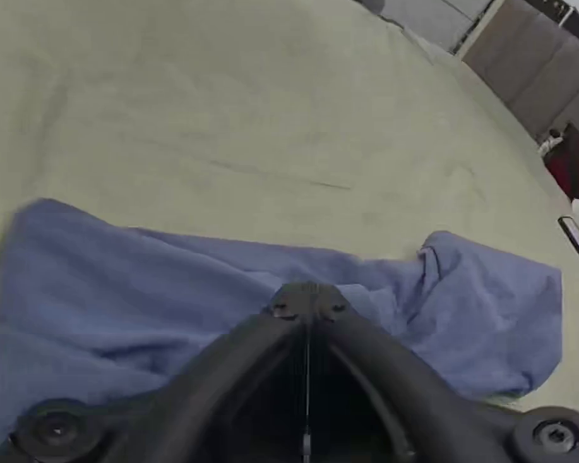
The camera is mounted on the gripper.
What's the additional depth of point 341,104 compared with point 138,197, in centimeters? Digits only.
21.1

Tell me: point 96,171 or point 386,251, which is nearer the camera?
point 96,171

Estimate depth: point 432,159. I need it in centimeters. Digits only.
46.7

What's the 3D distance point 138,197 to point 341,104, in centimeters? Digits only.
30.1

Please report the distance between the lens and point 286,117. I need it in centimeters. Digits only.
35.4

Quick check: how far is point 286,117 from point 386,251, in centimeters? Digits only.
16.8

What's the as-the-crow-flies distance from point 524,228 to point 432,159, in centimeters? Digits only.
20.1

